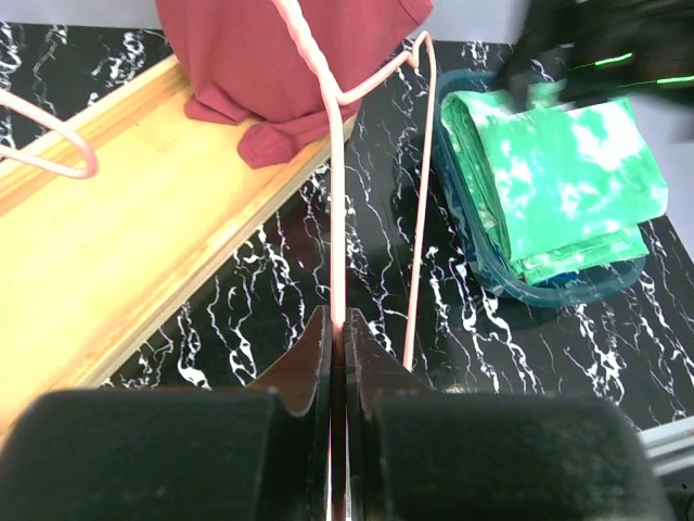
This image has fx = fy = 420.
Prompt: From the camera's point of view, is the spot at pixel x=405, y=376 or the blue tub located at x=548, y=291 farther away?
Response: blue tub located at x=548, y=291

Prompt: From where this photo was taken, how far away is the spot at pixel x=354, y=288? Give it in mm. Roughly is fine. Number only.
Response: 540

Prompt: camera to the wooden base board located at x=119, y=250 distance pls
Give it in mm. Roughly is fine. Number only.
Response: 488

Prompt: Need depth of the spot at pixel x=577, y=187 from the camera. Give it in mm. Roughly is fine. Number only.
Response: 510

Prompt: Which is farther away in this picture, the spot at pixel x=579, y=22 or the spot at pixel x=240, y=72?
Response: spot at pixel x=240, y=72

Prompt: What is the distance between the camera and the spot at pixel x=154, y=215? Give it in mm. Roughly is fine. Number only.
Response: 514

